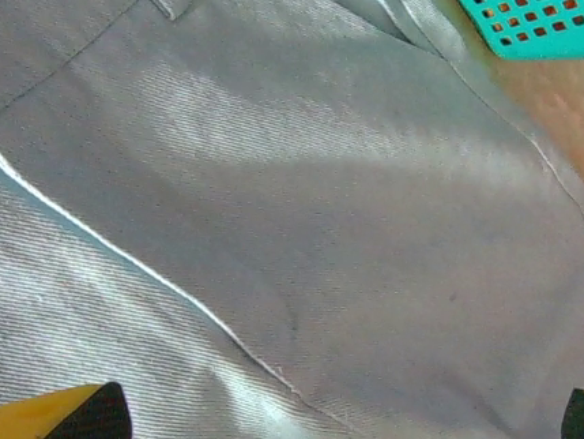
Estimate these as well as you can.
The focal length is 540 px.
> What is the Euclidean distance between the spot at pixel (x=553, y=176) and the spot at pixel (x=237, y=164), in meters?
Approximately 0.242 m
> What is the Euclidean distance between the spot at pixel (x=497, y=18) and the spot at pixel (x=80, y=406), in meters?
Approximately 0.310 m
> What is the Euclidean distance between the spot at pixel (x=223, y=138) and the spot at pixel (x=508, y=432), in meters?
Approximately 0.249 m
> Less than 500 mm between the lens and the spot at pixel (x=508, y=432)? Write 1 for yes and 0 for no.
1
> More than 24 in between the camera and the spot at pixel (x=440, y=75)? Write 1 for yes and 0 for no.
0
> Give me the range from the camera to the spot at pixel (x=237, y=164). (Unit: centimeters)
Approximately 24.5 cm
